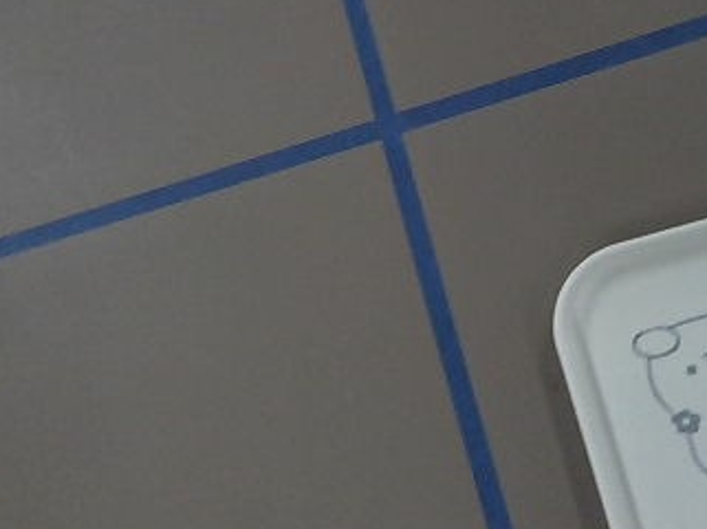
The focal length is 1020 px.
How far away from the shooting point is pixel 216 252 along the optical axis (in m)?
0.44

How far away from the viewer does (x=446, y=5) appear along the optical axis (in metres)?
0.41

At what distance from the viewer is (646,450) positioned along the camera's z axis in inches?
15.15

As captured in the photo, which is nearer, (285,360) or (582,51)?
(582,51)

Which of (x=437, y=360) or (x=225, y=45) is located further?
(x=225, y=45)

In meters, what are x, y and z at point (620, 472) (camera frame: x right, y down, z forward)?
(0.101, 0.079, 0.387)

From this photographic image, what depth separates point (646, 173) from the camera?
38.8cm

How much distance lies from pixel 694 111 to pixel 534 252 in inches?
3.26

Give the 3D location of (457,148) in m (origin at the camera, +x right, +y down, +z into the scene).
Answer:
(0.042, -0.047, 0.411)

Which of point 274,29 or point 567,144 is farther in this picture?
point 274,29

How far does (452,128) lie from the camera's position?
41.1 cm

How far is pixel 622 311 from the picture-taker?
1.274 ft

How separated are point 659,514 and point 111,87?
29.0 centimetres

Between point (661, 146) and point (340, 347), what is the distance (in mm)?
152

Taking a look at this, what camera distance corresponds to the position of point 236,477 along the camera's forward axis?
0.44 metres

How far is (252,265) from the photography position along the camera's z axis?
43.6 cm

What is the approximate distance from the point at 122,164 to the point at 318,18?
10.7 cm

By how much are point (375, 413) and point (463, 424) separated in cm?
3.6

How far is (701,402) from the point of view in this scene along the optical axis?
0.38 metres

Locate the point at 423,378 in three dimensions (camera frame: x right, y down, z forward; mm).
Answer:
(28, 45, 414)

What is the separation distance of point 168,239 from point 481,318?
0.14m
